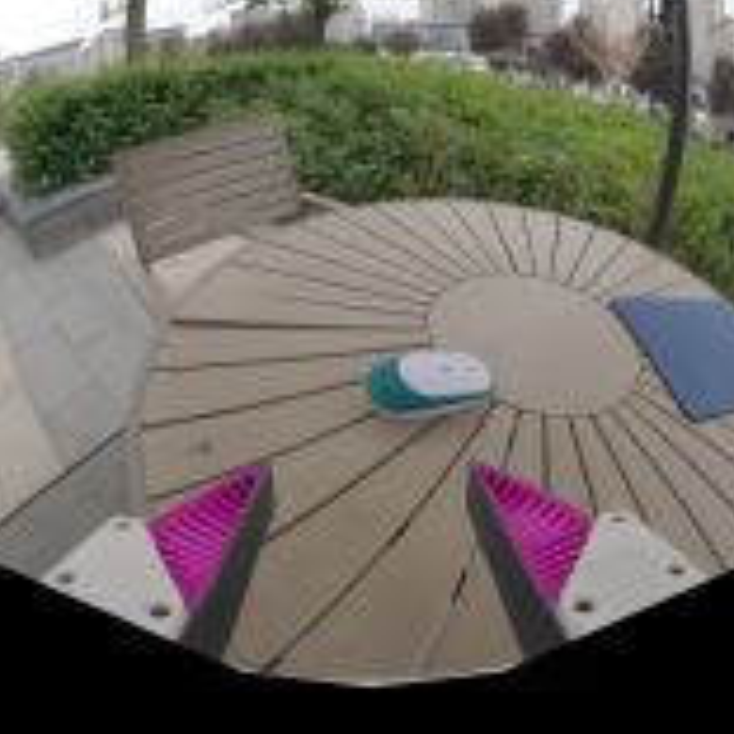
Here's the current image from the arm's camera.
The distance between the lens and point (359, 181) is 83.2 in.
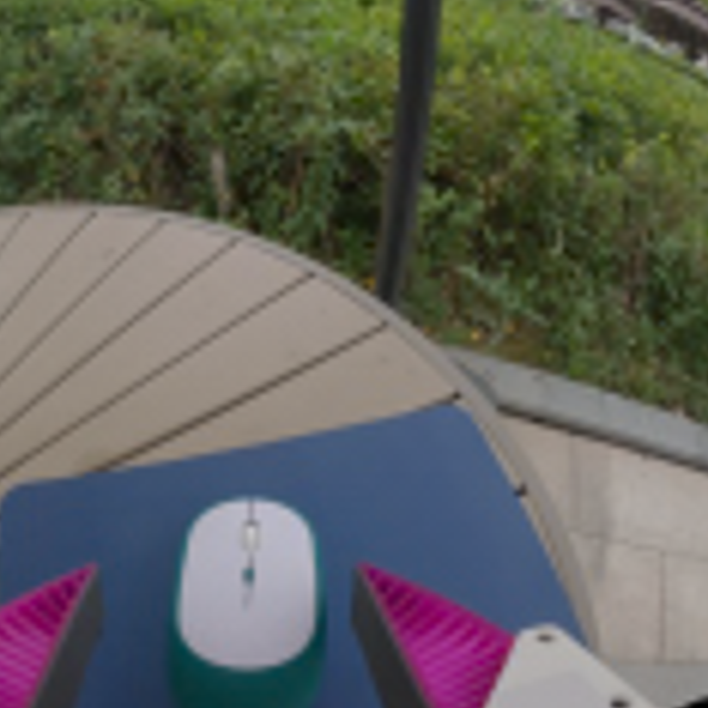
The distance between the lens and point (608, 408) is 57.1 in.
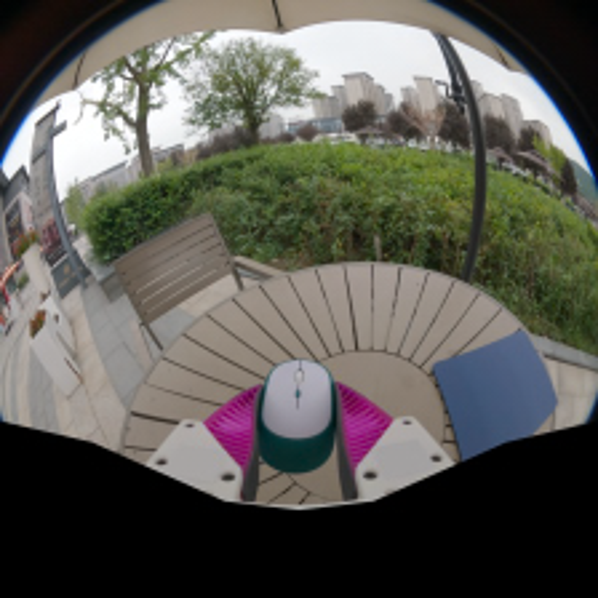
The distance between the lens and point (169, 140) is 133.9 in.
